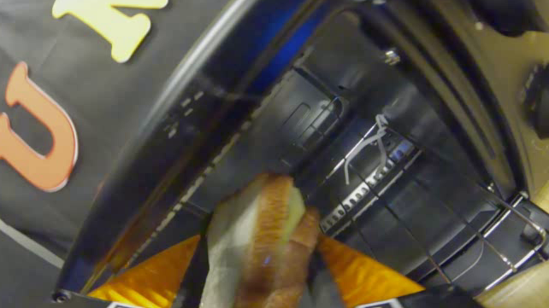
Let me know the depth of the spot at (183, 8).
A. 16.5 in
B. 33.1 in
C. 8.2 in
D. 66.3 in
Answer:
A
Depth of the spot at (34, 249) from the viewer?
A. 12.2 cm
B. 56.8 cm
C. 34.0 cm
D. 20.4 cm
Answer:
B
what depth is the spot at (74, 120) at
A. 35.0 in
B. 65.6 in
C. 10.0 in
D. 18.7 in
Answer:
D
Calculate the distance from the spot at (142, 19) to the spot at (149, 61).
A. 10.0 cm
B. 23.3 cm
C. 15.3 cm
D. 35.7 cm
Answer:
A
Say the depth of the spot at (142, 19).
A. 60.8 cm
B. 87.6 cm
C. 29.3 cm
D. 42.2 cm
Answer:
D
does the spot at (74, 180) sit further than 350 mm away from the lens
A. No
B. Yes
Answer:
B
